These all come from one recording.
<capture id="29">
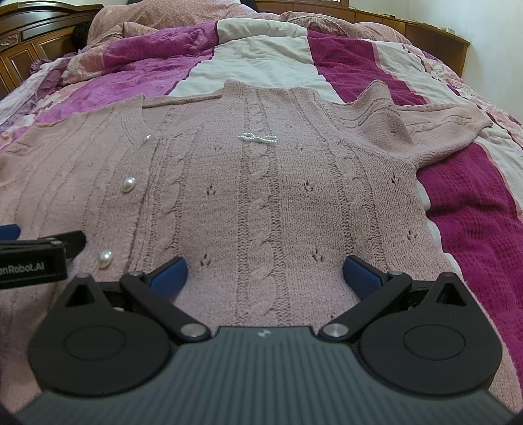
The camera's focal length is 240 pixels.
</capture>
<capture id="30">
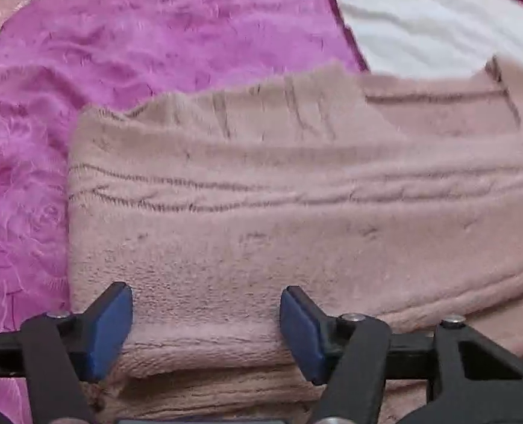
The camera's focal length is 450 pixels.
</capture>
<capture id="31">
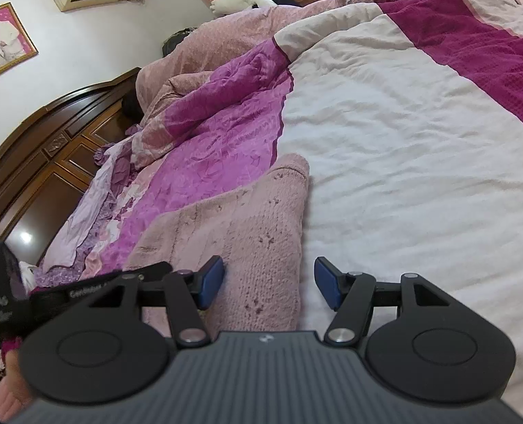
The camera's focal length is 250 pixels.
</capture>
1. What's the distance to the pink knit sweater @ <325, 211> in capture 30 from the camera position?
200 millimeters.
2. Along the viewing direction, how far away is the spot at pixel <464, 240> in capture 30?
187 millimeters.
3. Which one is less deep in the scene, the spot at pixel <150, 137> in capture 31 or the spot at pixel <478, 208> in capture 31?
The spot at pixel <478, 208> in capture 31.
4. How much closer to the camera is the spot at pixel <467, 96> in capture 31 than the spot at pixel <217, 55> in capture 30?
175 millimeters.
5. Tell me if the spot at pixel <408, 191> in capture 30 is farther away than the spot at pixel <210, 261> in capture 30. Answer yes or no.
Yes.
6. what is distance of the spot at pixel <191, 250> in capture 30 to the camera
181 millimeters.
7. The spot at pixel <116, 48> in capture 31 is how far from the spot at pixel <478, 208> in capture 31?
2448 millimeters.
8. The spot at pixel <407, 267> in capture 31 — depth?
133 millimeters.
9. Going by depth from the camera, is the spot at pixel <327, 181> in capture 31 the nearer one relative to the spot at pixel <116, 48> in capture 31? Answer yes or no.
Yes.
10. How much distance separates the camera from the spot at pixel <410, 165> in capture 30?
226 millimeters.
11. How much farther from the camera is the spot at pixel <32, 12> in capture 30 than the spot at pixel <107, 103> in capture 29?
135 millimeters.
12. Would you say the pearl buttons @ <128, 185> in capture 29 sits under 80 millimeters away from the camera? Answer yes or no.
No.
